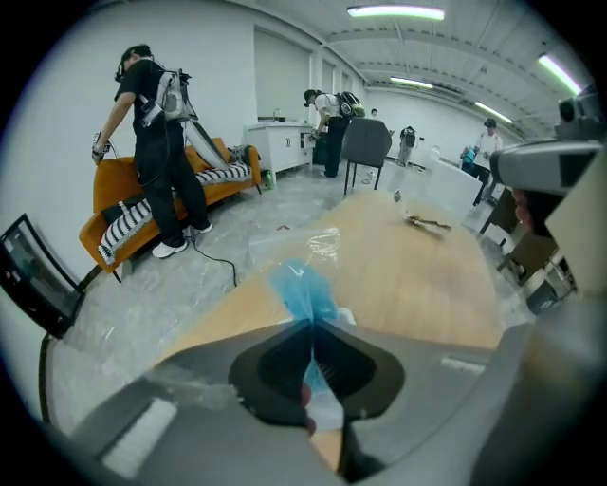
distance from camera to the surface at [280, 153]?
A) 1.7 m
B) 2.9 m
A

Give me the depth of the surface at [323, 132].
A) 1.5 m
B) 2.2 m
B

So how far away from us is the surface at [248, 201] in this picture?
A) 1.4 m
B) 2.9 m
C) 1.0 m
D) 2.1 m
A

Quick one: depth of the surface at [228, 135]?
A) 1.4 m
B) 1.0 m
A

